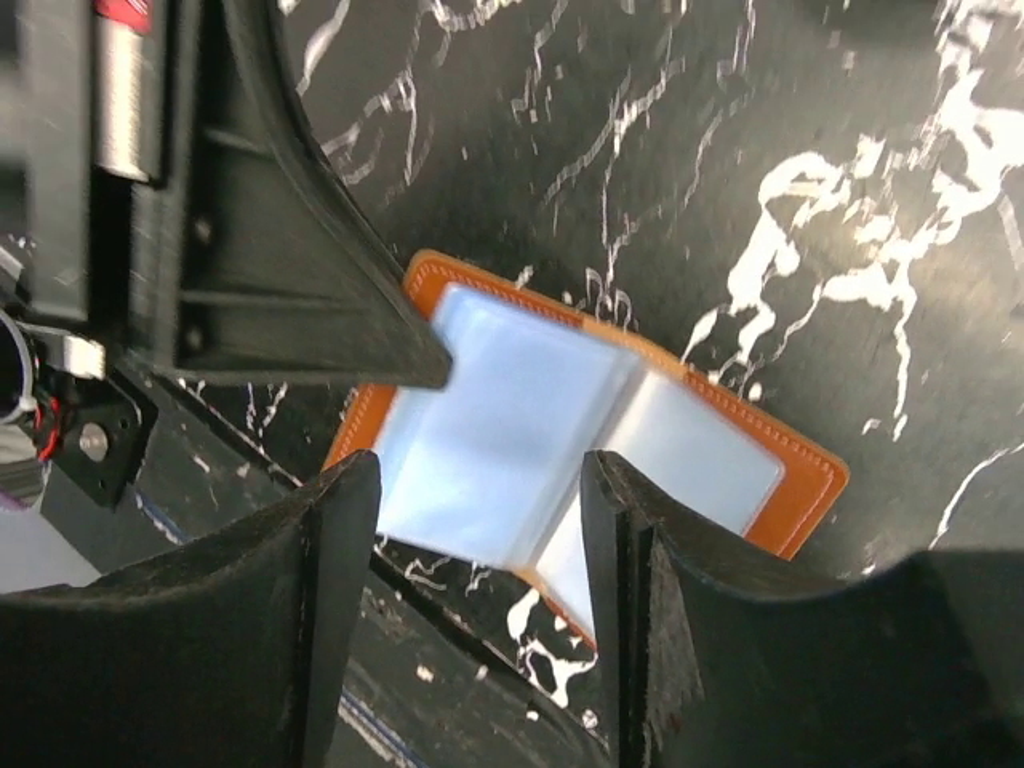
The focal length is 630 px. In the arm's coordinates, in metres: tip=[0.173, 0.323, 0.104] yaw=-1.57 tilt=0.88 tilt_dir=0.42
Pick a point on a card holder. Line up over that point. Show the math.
Card holder: at (549, 384)
Going straight down, the gripper lands at: (574, 421)
Gap right in the picture ≈ -0.006 m
Gap up in the picture ≈ 0.013 m
Picture right, in the arm's axes = (cos(yaw), sin(yaw)) = (cos(-1.57), sin(-1.57)) = (0.001, -1.000)
Picture up, in the arm's axes = (-sin(yaw), cos(yaw)) = (1.000, 0.001)
Move = gap right · picture right + gap up · picture up = -0.006 · (0.001, -1.000) + 0.013 · (1.000, 0.001) = (0.013, 0.006) m
Goal = tip + move = (0.173, 0.323) + (0.013, 0.006) = (0.186, 0.329) m
Distance to move = √(0.013² + 0.006²) = 0.014 m
Lined up to begin with (within 0.02 m)? 0.014 < 0.02, so yes
